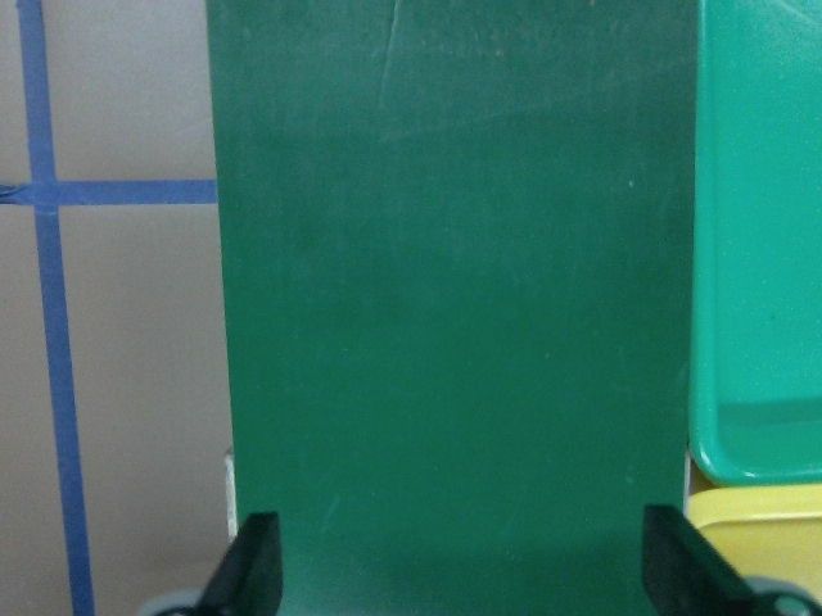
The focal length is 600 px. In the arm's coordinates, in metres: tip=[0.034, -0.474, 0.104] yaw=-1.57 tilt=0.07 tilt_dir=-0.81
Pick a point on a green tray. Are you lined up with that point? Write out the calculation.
Green tray: at (758, 257)
Going straight down, the gripper lands at: (444, 473)
Offset right in the image: about 0.146 m
Offset up in the image: about 0.069 m
Image right, in the arm's axes = (cos(yaw), sin(yaw)) = (cos(-1.57), sin(-1.57)) = (0.001, -1.000)
Image up, in the arm's axes = (-sin(yaw), cos(yaw)) = (1.000, 0.001)
Move = offset right * image right + offset up * image up = 0.146 * (0.001, -1.000) + 0.069 * (1.000, 0.001) = (0.069, -0.146) m
Target = tip + move = (0.034, -0.474) + (0.069, -0.146) = (0.103, -0.620) m
Length of the move = sqrt(0.069^2 + (-0.146)^2) = 0.161 m
Lined up (within 0.02 m)? 0.161 >= 0.02, so no
